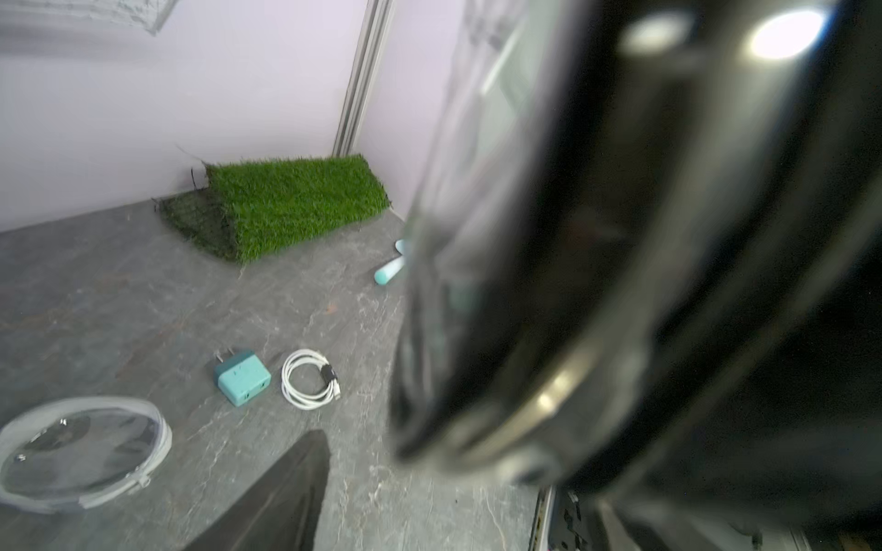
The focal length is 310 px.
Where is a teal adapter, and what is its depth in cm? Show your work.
Pixel: (243, 377)
Endpoints: (227, 358), (255, 395)
Size in pixels = sqrt((255 - 227)**2 + (395 - 358)**2) = 46 px
Actual size ~ 5.0 cm
Depth = focal length * actual size / size in pixels = 310 * 5.0 / 46 = 33.7 cm
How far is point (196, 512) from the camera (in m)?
0.28
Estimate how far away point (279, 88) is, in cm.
56.7
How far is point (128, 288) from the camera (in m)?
0.38
